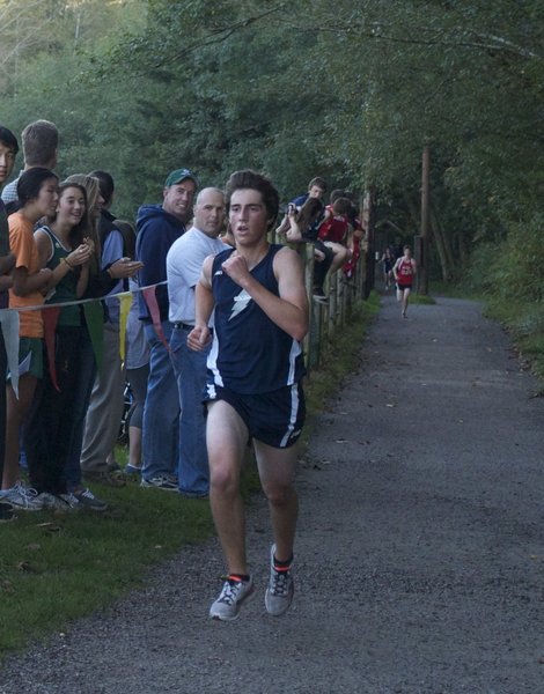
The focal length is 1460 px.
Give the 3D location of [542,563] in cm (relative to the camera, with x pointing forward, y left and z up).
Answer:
(844, -156, -126)

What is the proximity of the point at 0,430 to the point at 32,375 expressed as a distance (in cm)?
61

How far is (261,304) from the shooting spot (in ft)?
21.0

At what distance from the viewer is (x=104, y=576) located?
719cm

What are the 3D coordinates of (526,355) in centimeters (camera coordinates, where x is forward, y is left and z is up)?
(2283, -398, -14)

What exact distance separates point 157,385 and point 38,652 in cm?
443

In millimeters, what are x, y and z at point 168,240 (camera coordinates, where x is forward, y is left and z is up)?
(10234, 727, 751)

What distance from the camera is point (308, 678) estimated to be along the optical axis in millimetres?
5793

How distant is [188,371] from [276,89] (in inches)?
1082

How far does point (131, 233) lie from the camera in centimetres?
1045

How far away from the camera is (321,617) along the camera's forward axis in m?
6.85

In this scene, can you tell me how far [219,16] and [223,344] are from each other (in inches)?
599

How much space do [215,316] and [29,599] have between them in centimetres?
154

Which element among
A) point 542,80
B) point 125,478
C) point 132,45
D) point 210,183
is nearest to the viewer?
point 125,478

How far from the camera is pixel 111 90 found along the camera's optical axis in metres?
56.1

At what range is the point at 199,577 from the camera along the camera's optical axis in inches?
297

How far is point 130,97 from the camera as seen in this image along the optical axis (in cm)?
4994

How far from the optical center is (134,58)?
886 inches

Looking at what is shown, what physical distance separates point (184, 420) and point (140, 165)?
37543 mm

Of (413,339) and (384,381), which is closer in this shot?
(384,381)

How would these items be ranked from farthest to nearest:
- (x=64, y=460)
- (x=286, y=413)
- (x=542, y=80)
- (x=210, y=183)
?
(x=210, y=183), (x=542, y=80), (x=64, y=460), (x=286, y=413)

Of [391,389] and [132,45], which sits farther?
[132,45]

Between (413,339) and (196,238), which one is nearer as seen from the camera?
(196,238)
